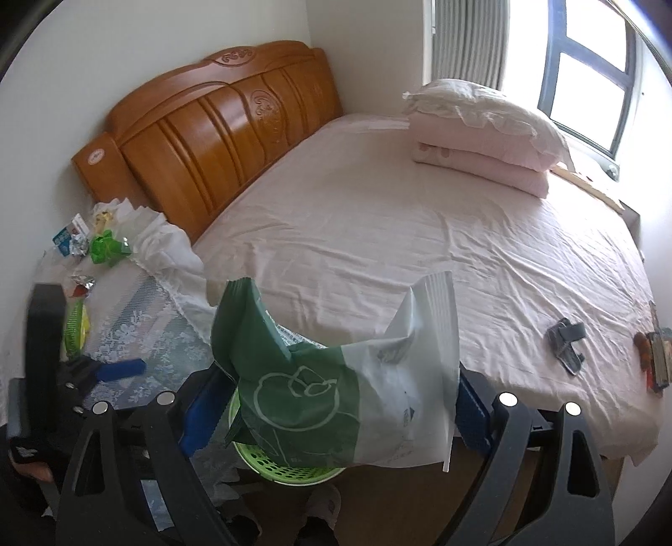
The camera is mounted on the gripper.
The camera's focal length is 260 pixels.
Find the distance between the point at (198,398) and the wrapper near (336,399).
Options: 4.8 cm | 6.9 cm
4.8 cm
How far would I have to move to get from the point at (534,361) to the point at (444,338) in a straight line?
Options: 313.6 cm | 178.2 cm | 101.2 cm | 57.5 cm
57.5 cm
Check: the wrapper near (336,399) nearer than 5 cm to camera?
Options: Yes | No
No
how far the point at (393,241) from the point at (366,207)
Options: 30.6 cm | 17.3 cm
17.3 cm
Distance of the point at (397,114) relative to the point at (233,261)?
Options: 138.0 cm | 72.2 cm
138.0 cm
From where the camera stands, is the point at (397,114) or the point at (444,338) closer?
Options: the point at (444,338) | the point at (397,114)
the point at (444,338)
